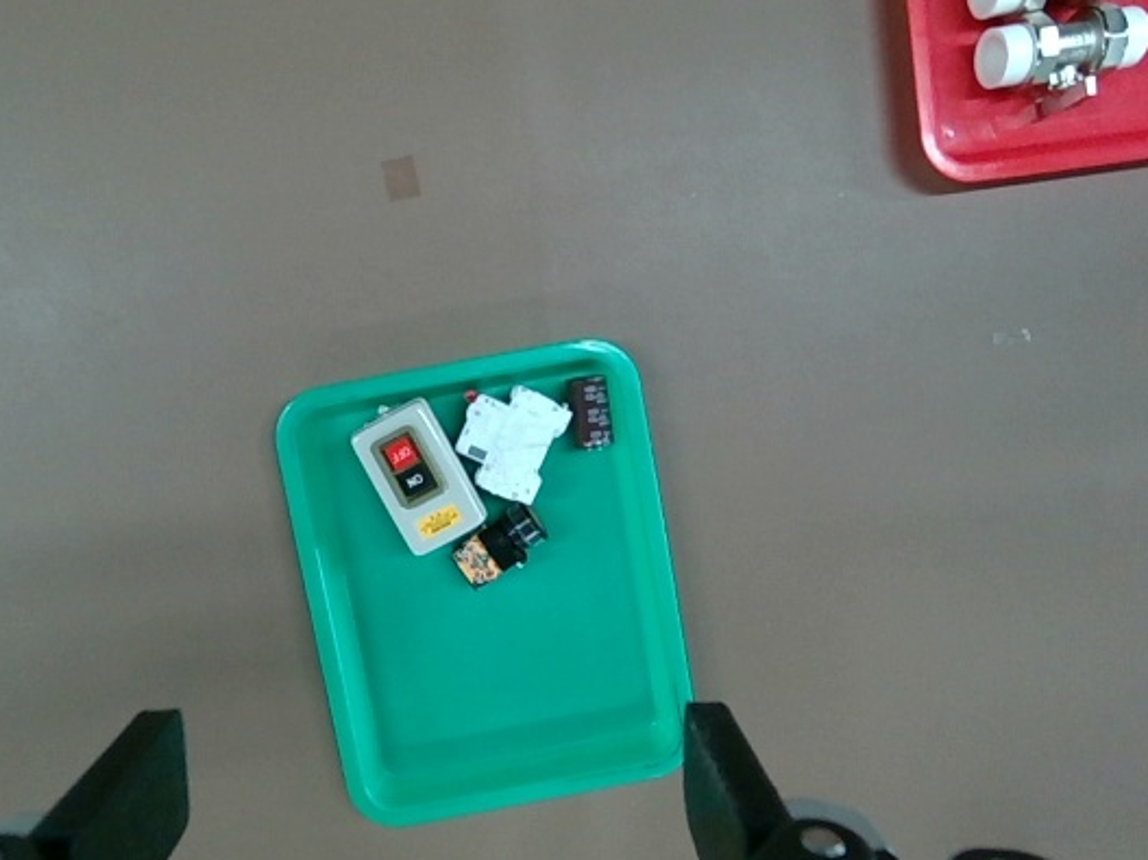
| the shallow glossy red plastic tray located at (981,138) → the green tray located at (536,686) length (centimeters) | 53.5 |
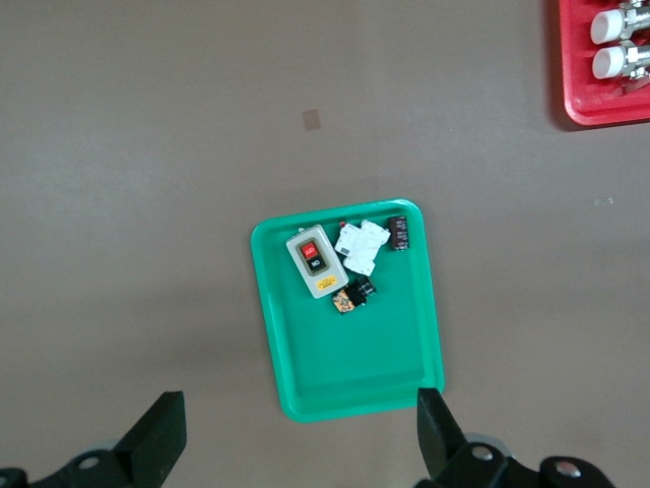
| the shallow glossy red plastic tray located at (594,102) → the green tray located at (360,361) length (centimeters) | 54.7 |
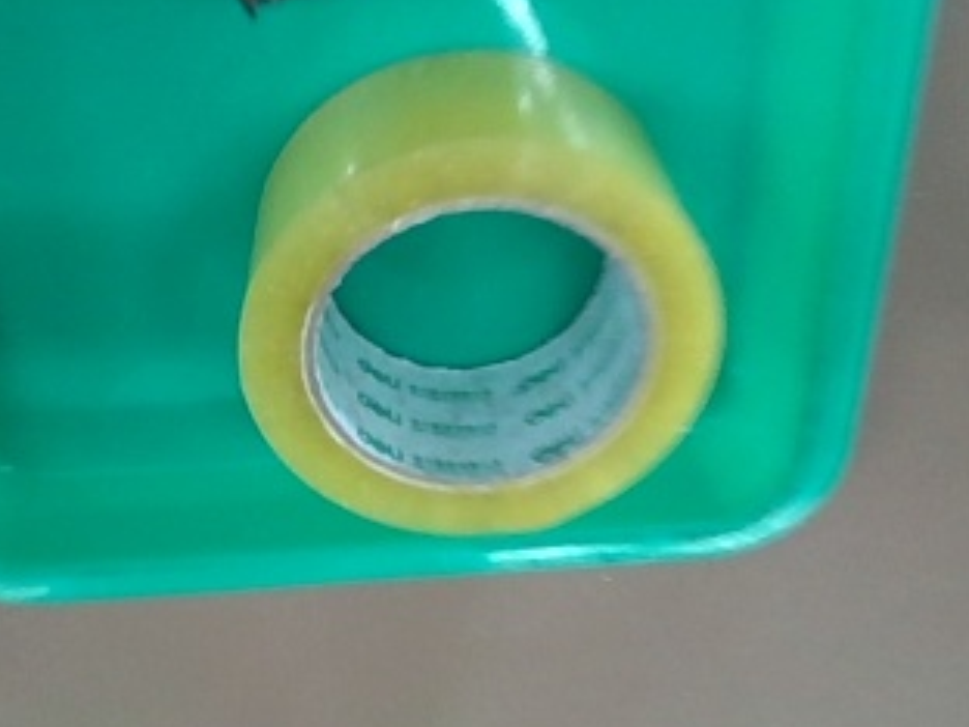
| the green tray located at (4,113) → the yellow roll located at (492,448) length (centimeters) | 14.7 |
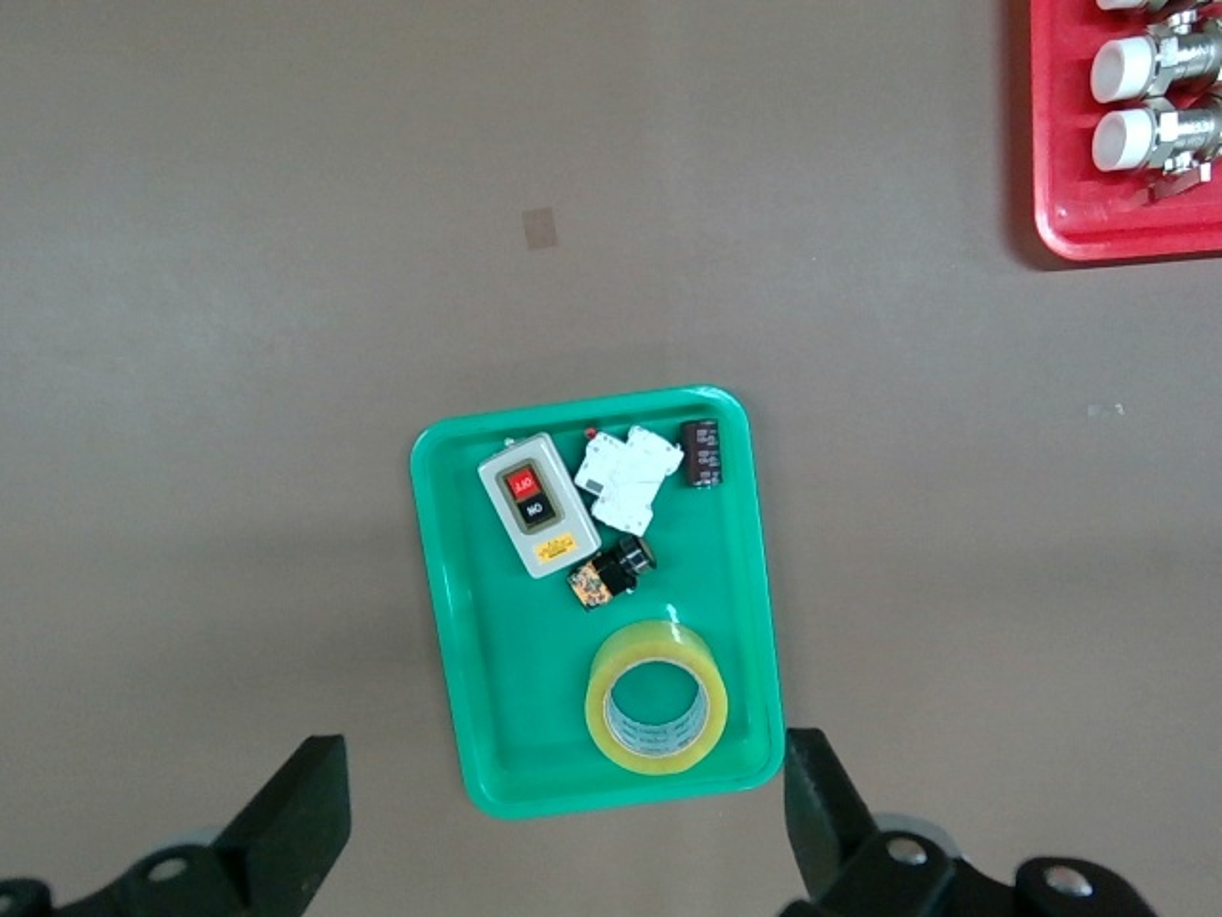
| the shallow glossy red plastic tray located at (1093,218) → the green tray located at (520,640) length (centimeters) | 57.2 |
